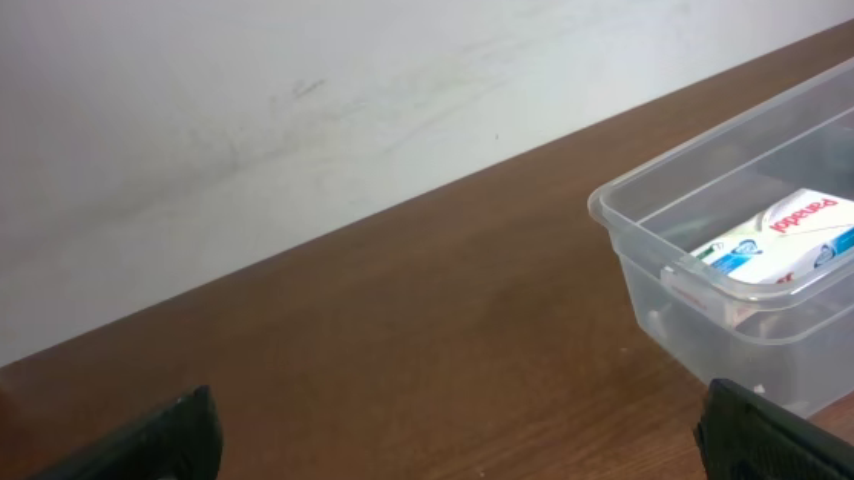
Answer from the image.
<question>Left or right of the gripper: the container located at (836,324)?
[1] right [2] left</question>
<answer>1</answer>
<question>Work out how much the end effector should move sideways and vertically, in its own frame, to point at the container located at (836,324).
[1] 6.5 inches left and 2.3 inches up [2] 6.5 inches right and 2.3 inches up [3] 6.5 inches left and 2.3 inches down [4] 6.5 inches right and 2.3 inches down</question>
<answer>4</answer>
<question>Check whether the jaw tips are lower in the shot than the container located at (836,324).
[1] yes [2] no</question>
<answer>1</answer>
